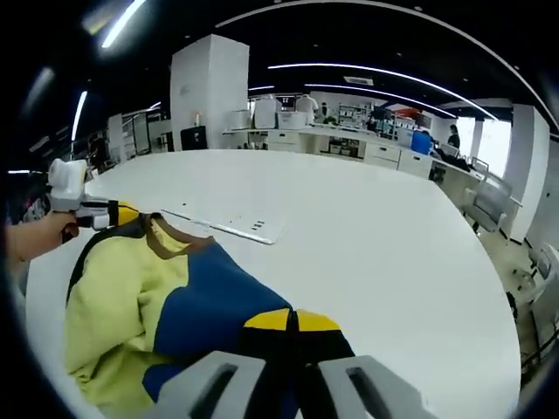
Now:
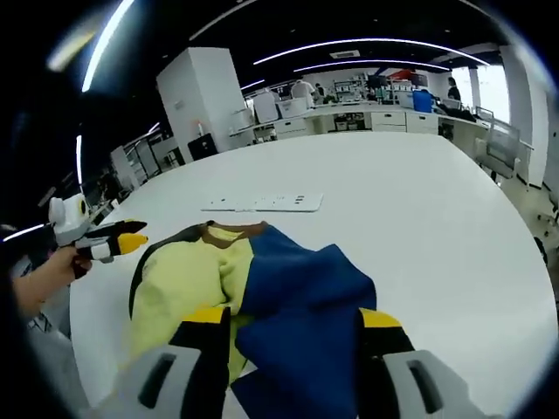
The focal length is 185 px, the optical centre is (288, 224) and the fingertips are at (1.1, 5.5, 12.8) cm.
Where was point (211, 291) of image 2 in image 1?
[130, 319]
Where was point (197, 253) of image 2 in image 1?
[126, 263]
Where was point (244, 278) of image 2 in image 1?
[158, 314]
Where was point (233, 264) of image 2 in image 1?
[151, 295]
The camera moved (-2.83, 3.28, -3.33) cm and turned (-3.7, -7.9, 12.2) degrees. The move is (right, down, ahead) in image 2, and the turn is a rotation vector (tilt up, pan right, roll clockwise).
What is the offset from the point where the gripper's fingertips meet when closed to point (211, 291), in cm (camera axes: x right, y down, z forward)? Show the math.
Same point in image 1: (130, 319)
Lens distortion: too large to triangulate
Depth: about 15.5 cm
Right of the camera: about -7.3 cm
Down from the camera: about 6.4 cm
From the fingertips = (right, down, depth) - fingertips = (-7.3, 6.4, 15.5) - (1.1, 5.5, 12.8) = (-8.4, 0.9, 2.7) cm
Between the fingers? no
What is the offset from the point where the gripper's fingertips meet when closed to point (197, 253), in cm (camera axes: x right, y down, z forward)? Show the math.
Same point in image 1: (126, 263)
Lens distortion: too large to triangulate
Depth: about 18.8 cm
Right of the camera: about -10.3 cm
Down from the camera: about 3.3 cm
From the fingertips = (right, down, depth) - fingertips = (-10.3, 3.3, 18.8) - (1.1, 5.5, 12.8) = (-11.4, -2.2, 6.0) cm
Between the fingers? no
